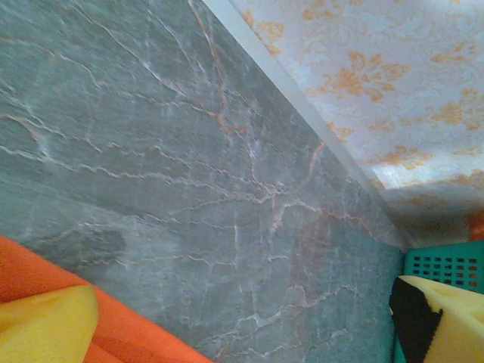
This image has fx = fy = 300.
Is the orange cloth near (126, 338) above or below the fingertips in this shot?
The orange cloth near (126, 338) appears below the fingertips in the shot.
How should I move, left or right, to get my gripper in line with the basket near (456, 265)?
Should be right.
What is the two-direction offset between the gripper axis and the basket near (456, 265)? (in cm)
Move the gripper 29.2 cm right and 20.4 cm down.
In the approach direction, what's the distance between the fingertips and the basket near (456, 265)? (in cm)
Estimated 24.7 cm.
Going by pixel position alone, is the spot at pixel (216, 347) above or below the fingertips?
In the image, the spot at pixel (216, 347) is below the fingertips.
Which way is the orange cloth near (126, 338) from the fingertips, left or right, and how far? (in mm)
43 mm left, approximately.
